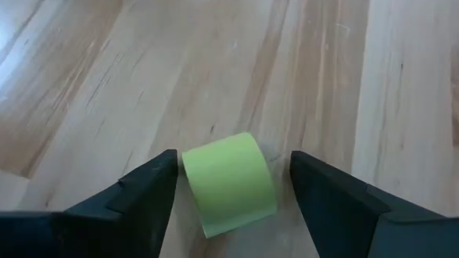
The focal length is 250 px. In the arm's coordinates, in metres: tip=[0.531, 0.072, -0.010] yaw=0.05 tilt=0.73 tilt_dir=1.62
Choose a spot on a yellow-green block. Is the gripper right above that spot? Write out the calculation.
Yellow-green block: at (228, 181)
Spot straight below the gripper: (238, 163)
Gap right in the image ≈ -0.006 m
Gap up in the image ≈ -0.011 m
Image right, in the arm's axes = (cos(yaw), sin(yaw)) = (cos(0.05), sin(0.05)) = (0.999, 0.050)
Image up, in the arm's axes = (-sin(yaw), cos(yaw)) = (-0.050, 0.999)
Move = gap right * image right + gap up * image up = -0.006 * (0.999, 0.050) + (-0.011) * (-0.050, 0.999) = (-0.005, -0.011) m
Target = tip + move = (0.531, 0.072) + (-0.005, -0.011) = (0.526, 0.061) m
Length of the move = sqrt((-0.005)^2 + (-0.011)^2) = 0.012 m
Lined up (within 0.02 m)? 0.012 < 0.02, so yes
